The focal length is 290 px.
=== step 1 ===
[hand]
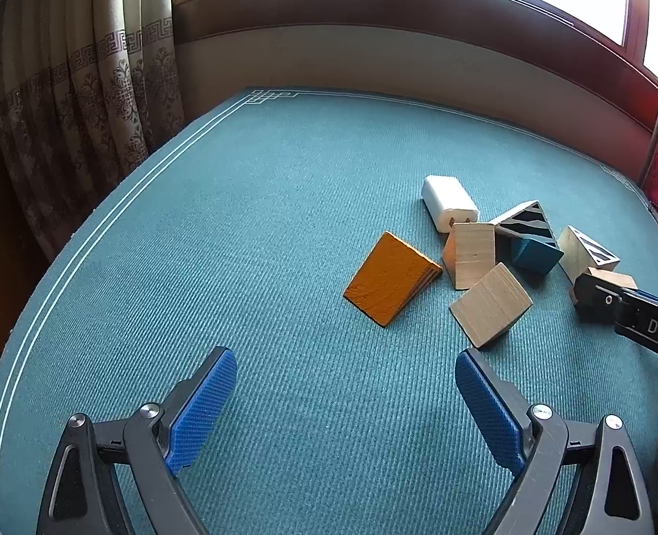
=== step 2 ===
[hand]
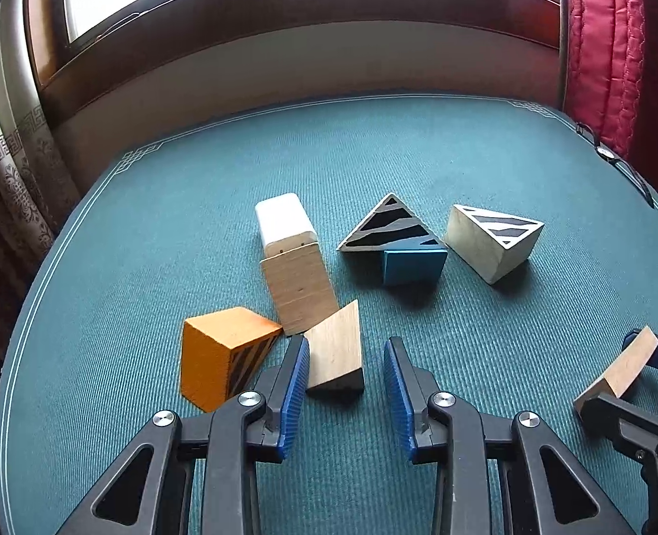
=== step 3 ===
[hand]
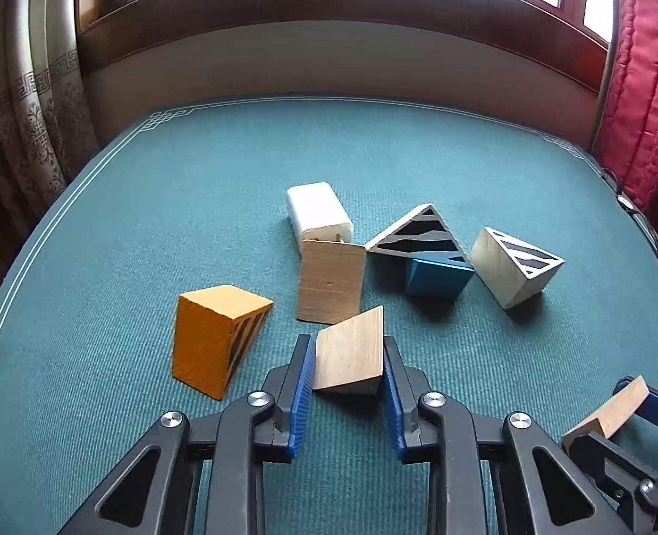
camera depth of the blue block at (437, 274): 133 millimetres
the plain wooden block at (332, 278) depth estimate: 135 millimetres
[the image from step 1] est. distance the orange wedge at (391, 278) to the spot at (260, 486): 114 millimetres
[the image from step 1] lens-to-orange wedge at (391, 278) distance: 141 millimetres
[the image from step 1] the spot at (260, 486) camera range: 91 millimetres
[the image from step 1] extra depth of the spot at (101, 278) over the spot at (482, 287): 22 millimetres
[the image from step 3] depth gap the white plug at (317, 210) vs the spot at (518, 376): 44 millimetres
